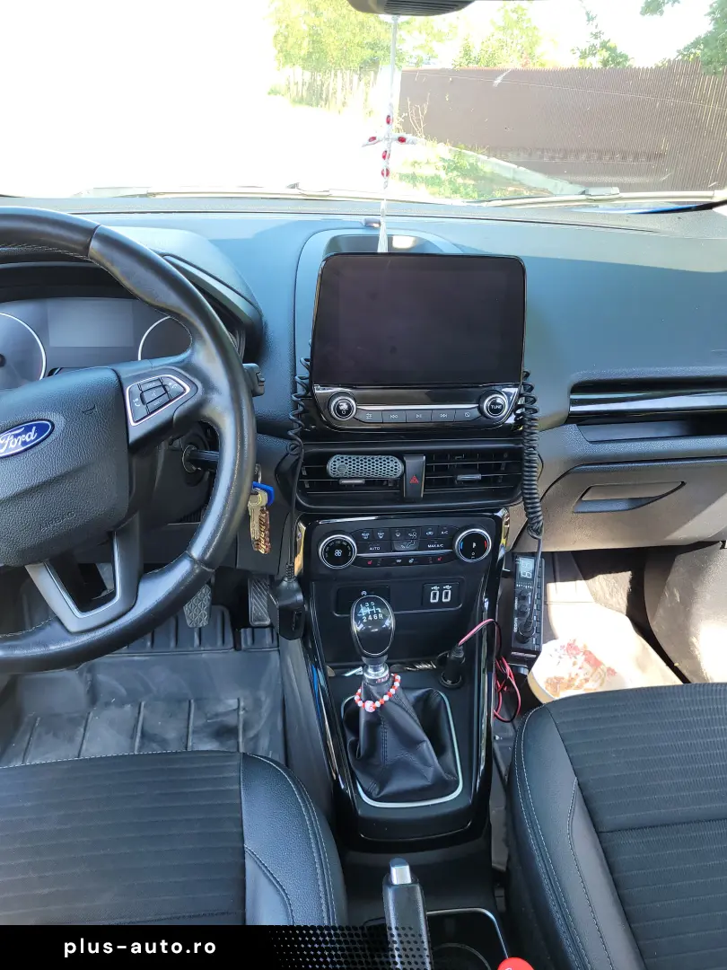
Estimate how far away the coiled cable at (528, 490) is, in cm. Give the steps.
Opposite edges: (528, 373), (526, 641)
Real size ≈ 32.2 cm
Apparent size = √((528 - 526)² + (641 - 373)²) = 268 px
Focal length ≈ 730 px
Distance = focal length · real size / apparent size = 730 · 32.2 / 268 = 87.7 cm
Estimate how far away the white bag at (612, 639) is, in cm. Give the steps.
Opposite edges: (526, 679), (680, 679)
Real size ≈ 27.4 cm
Apparent size = 680 - 526 = 154 px
Distance = focal length · real size / apparent size = 730 · 27.4 / 154 = 129.9 cm
